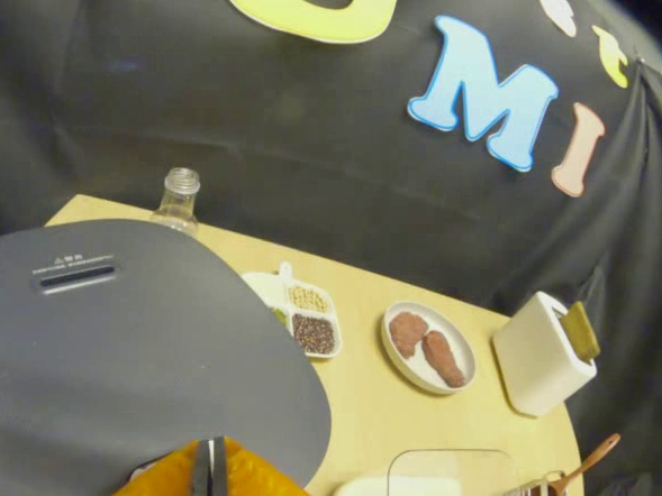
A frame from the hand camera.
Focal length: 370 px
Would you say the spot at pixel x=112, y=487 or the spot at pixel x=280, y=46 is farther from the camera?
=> the spot at pixel x=280, y=46
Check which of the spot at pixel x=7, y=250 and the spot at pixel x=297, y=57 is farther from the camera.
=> the spot at pixel x=297, y=57
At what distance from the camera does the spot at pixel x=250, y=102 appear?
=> around 59.8 cm
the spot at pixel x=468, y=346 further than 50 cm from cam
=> yes
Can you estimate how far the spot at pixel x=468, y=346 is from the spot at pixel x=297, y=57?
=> around 71.1 cm
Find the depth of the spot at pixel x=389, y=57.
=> around 61.3 cm
